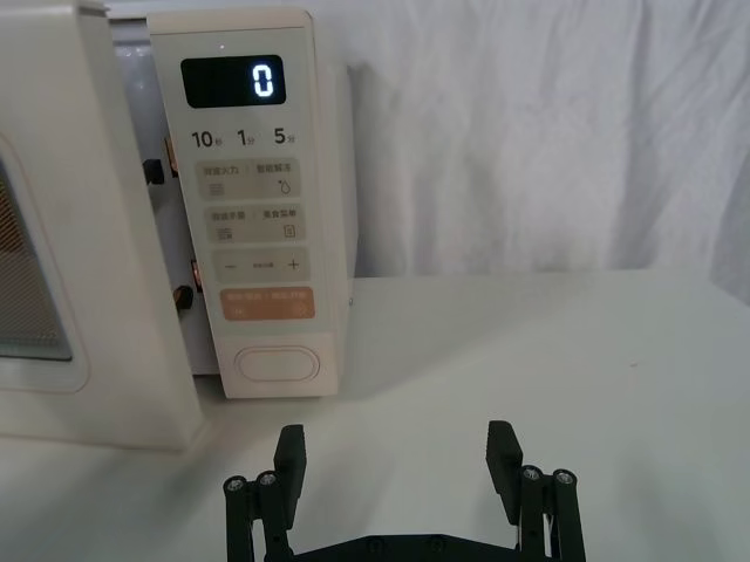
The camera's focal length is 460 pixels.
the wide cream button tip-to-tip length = 0.057 metres
